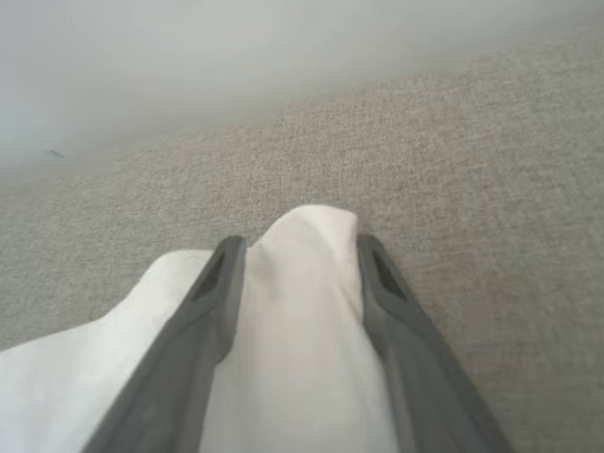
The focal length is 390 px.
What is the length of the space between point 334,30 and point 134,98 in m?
0.15

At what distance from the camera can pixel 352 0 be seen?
0.20 metres

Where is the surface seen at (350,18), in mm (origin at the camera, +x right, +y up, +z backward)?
(26, 114, -213)

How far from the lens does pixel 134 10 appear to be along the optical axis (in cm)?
22.1

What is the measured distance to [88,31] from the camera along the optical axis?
0.771ft

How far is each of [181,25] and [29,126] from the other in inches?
6.64

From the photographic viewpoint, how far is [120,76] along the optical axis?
26.0 centimetres

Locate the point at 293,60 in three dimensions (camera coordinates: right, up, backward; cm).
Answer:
(-0.5, 10.1, -23.8)

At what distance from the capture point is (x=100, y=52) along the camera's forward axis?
0.25m

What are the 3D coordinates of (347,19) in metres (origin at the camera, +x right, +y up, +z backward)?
(0.025, 0.114, -0.214)

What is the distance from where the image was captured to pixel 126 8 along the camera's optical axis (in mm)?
221

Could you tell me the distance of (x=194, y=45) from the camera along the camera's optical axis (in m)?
0.24

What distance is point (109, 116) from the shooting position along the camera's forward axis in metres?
0.29

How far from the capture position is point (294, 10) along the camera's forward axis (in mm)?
213
